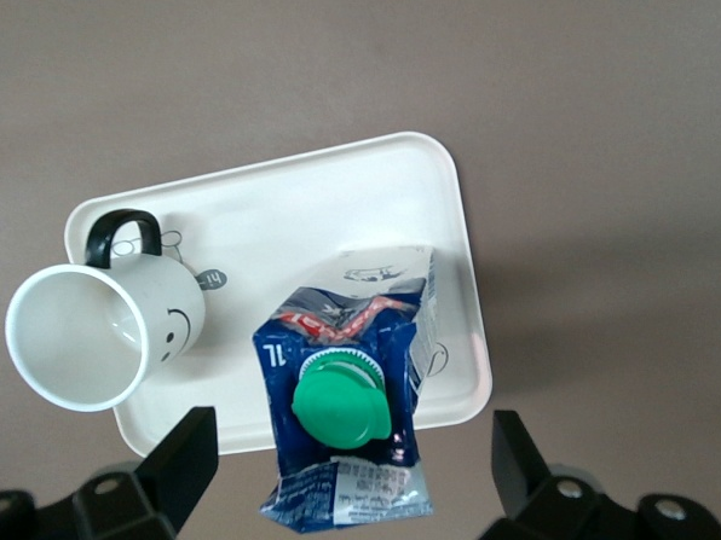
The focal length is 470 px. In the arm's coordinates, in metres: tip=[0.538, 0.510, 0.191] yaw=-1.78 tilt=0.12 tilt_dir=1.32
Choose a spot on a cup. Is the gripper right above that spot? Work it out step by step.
Cup: at (94, 325)
Spot straight below the gripper: (359, 422)
Error right in the image ≈ -0.222 m
Error up in the image ≈ -0.010 m (as if seen from straight overhead; perspective puts the point's pixel above the landing spot)
Image right, in the arm's axes = (cos(yaw), sin(yaw)) = (cos(-1.78), sin(-1.78)) = (-0.208, -0.978)
Image up, in the arm's axes = (-sin(yaw), cos(yaw)) = (0.978, -0.208)
Move = error right × image right + error up × image up = -0.222 × (-0.208, -0.978) + (-0.010) × (0.978, -0.208) = (0.036, 0.219) m
Goal = tip + move = (0.538, 0.510) + (0.036, 0.219) = (0.574, 0.729) m
Distance to move = √(0.036² + 0.219²) = 0.222 m
Lined up (within 0.02 m)? 0.222 ≥ 0.02, so no
